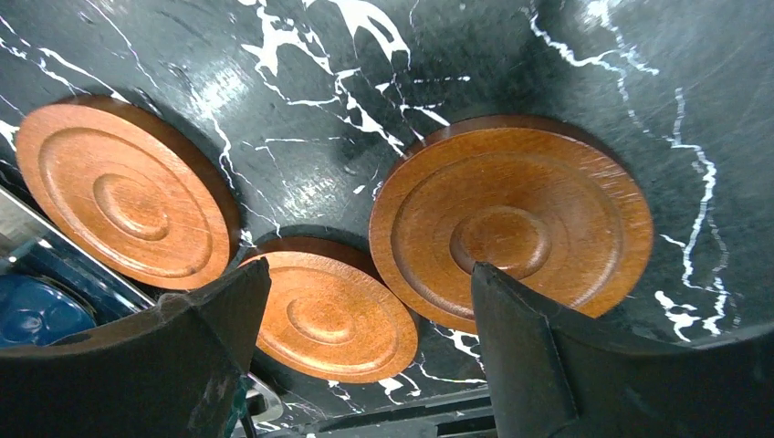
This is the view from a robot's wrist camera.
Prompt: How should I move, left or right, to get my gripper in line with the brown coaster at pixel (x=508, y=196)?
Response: right

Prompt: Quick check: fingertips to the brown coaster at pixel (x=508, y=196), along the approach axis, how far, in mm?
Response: 21

